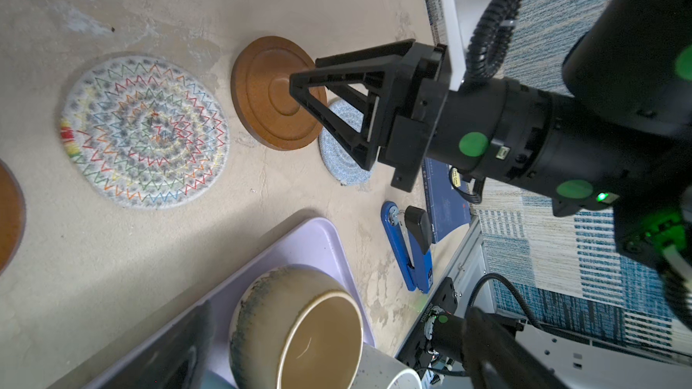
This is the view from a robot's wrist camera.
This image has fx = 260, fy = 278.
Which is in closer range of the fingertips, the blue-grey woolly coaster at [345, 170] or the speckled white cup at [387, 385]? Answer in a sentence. Out of the blue-grey woolly coaster at [345, 170] and the speckled white cup at [387, 385], the TCP is closer to the speckled white cup.
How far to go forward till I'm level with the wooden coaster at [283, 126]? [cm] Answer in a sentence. For the fingertips to be even with the wooden coaster at [283, 126], the arm must advance 19.2cm.
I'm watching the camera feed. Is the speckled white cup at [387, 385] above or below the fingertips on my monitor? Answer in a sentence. The speckled white cup at [387, 385] appears below the fingertips in the picture.
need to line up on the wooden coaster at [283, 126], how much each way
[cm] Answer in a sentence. Getting the TCP in line with the wooden coaster at [283, 126] takes 5.7cm left and 1.0cm up.
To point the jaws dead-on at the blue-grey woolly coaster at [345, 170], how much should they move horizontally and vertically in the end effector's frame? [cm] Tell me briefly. The gripper should go 0.7cm right and 5.5cm down.
